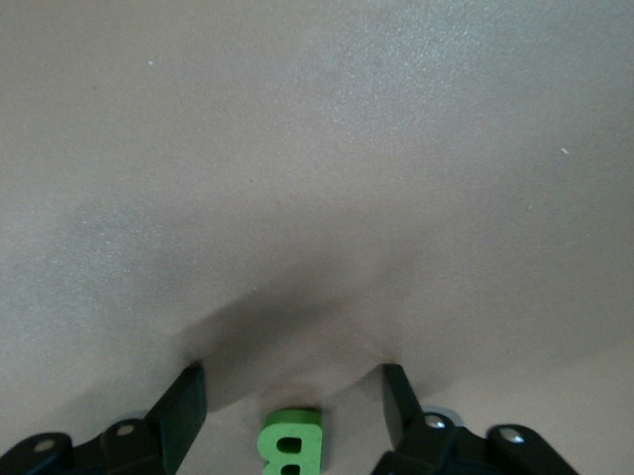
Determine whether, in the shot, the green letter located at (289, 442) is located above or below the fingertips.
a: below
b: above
a
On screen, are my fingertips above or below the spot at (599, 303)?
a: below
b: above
a
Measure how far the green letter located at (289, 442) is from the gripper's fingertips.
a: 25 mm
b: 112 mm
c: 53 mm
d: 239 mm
a
